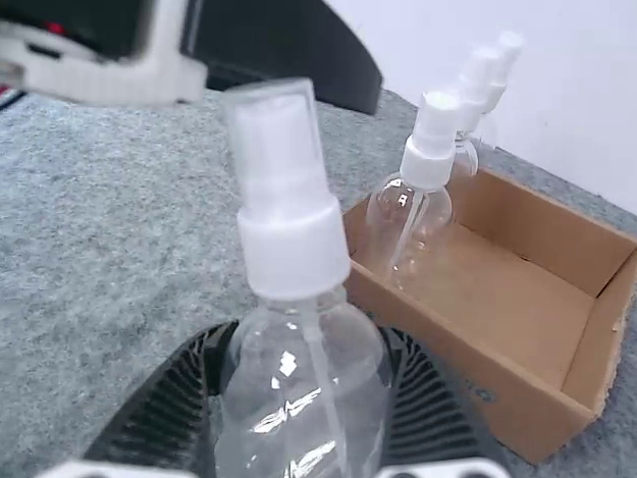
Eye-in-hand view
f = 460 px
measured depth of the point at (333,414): 10.6 cm.
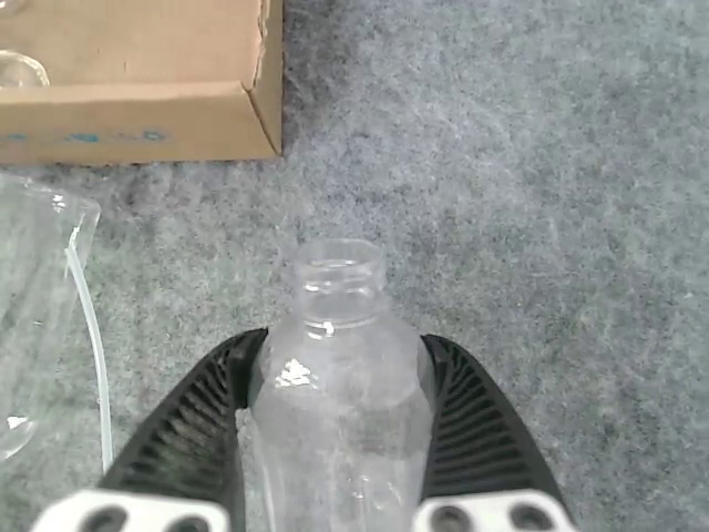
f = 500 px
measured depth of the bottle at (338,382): 13.1 cm.
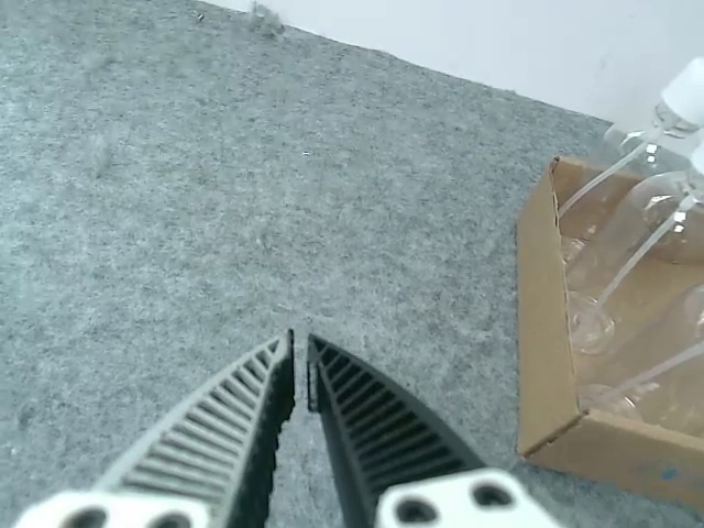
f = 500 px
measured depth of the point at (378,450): 9.5 cm.
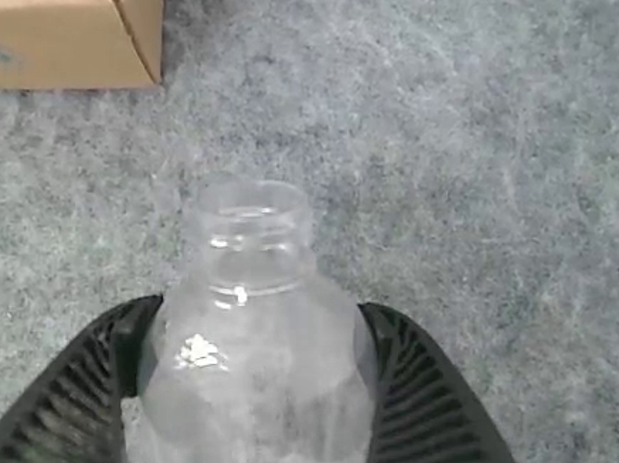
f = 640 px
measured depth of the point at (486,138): 18.9 cm.
